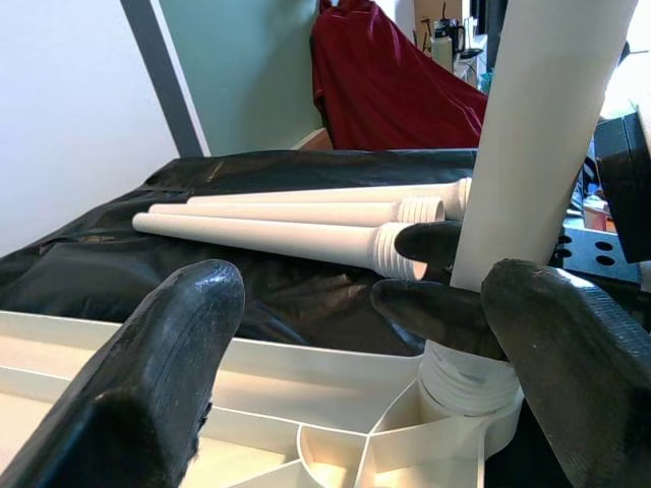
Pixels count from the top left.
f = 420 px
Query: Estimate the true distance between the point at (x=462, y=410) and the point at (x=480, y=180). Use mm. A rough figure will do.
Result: Estimated: 115 mm.
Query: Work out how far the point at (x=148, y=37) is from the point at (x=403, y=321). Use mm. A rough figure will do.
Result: My estimate is 871 mm.
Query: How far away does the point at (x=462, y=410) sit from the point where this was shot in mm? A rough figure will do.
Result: The depth is 203 mm.
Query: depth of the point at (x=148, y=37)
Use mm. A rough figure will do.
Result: Roughly 816 mm from the viewpoint.
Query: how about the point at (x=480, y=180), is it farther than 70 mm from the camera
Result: yep
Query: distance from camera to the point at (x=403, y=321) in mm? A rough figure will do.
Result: Roughly 189 mm from the viewpoint.
